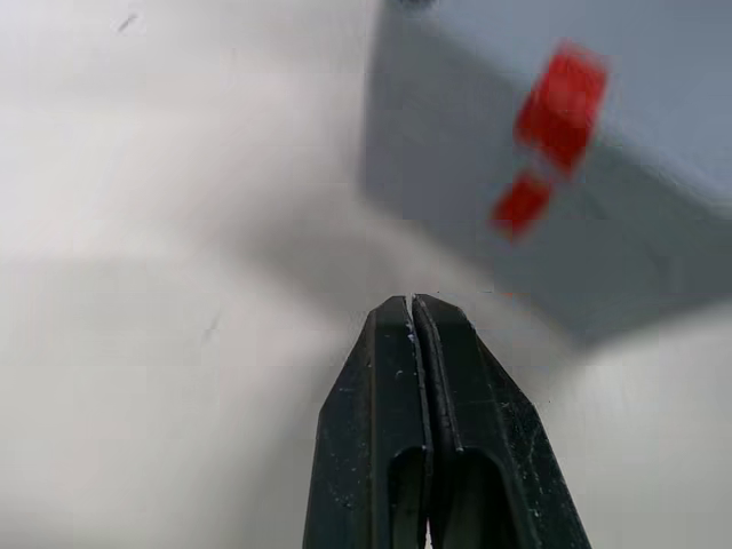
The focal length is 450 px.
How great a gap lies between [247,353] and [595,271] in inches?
2.90

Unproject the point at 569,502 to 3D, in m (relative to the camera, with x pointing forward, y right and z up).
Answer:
(0.055, 0.025, -0.028)

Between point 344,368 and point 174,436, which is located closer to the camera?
point 344,368

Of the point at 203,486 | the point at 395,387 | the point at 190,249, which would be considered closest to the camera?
the point at 395,387

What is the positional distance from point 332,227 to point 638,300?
7.0 centimetres

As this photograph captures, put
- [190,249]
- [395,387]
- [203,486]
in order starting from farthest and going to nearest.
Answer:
[190,249] > [203,486] > [395,387]

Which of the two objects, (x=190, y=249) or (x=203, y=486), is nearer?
(x=203, y=486)

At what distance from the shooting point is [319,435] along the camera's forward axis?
61 millimetres

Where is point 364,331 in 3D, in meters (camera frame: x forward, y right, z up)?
(0.081, -0.001, -0.010)

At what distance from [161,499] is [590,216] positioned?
0.315 feet

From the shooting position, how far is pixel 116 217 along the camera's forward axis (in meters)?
0.114

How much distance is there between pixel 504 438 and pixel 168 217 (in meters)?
0.095

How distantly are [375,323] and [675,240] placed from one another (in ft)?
0.155

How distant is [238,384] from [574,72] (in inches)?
3.40

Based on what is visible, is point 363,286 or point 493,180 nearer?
point 493,180

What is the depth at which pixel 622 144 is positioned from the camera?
0.058 metres

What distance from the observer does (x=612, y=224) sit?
0.069 metres

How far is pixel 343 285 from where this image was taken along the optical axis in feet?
0.361

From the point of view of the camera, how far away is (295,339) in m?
0.104

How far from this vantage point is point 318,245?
0.113 meters

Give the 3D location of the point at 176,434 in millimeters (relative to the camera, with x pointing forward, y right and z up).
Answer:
(95, -41, -34)

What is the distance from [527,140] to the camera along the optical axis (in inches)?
2.58

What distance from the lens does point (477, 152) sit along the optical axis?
0.246ft
